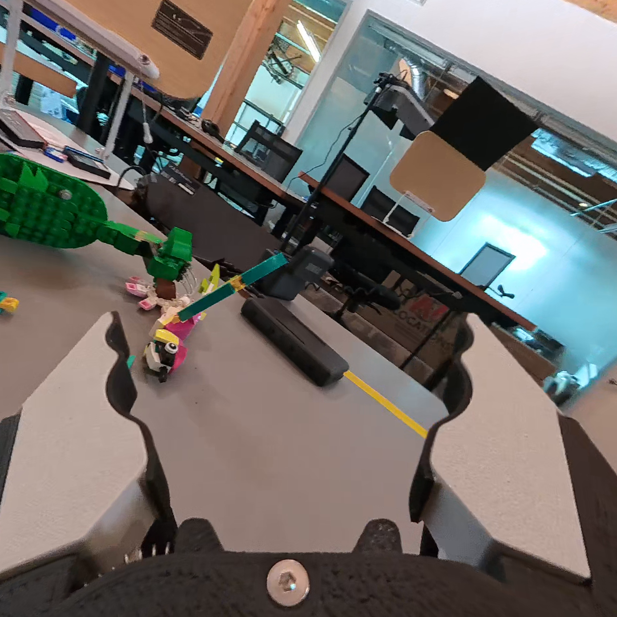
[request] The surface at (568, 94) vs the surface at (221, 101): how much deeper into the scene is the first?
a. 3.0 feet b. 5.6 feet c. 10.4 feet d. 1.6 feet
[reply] d
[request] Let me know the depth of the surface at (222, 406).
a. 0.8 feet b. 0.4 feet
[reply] a
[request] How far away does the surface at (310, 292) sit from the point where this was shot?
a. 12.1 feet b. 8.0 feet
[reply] a
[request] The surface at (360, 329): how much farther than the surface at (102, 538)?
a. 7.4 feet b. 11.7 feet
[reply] b
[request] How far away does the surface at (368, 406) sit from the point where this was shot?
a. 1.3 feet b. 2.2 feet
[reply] a
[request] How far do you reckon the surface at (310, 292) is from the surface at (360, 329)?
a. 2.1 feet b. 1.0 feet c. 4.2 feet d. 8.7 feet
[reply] a
